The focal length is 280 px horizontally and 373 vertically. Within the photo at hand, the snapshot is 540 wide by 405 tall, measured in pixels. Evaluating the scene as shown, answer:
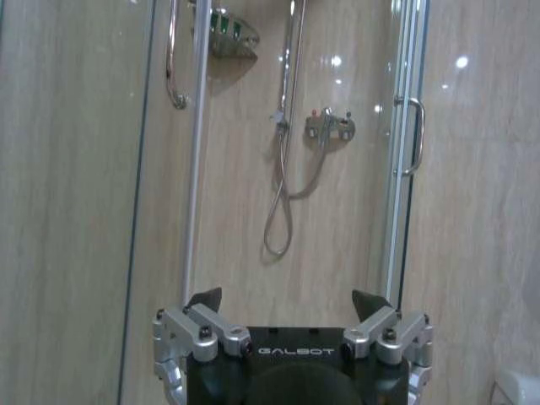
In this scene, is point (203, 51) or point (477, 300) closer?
point (203, 51)

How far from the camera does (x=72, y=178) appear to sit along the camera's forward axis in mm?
680

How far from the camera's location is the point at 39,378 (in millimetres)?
634

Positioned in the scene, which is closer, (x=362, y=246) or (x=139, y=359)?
(x=139, y=359)

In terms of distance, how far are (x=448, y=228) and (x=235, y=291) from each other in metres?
0.888

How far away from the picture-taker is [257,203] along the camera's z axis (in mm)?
1233

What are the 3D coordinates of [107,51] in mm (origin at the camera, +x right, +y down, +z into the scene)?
(-477, -331, 783)

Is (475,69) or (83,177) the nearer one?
(83,177)

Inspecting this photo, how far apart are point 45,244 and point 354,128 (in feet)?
3.510

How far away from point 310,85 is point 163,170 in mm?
680

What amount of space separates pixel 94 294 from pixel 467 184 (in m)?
1.292

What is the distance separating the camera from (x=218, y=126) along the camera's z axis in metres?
1.315

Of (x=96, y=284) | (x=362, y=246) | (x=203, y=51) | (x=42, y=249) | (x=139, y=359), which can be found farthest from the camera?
(x=362, y=246)

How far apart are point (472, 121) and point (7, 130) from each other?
140.2 centimetres

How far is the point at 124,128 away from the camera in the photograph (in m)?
0.802

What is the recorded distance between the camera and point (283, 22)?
124.6 centimetres

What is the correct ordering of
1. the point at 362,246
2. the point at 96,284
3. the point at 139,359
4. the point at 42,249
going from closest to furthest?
the point at 42,249 → the point at 96,284 → the point at 139,359 → the point at 362,246

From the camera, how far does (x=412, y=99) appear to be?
2.356 feet

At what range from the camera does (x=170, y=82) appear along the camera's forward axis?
0.477 metres

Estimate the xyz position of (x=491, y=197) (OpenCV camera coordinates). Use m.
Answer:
(0.817, -0.023, 1.014)

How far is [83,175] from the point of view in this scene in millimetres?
696

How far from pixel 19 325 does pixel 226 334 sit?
71.7 centimetres

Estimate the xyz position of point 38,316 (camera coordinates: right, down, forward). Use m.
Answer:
(-0.546, 0.195, 0.632)
